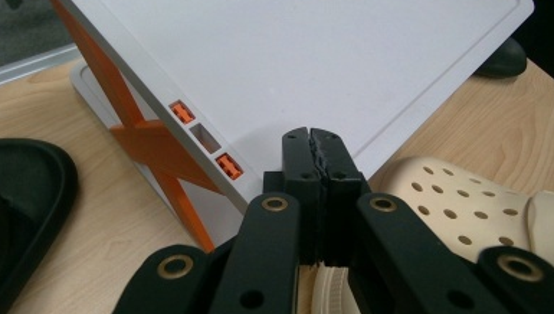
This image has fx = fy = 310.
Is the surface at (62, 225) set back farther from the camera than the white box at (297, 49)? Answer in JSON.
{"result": true}
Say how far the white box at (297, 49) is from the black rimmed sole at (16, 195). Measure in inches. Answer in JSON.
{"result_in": 9.1}
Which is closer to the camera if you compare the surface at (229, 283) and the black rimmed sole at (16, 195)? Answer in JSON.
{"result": "surface at (229, 283)"}
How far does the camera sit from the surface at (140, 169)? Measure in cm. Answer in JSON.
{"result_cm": 26.6}
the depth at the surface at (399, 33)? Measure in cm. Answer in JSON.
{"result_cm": 15.8}
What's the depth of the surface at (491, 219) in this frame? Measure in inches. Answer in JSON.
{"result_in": 9.1}
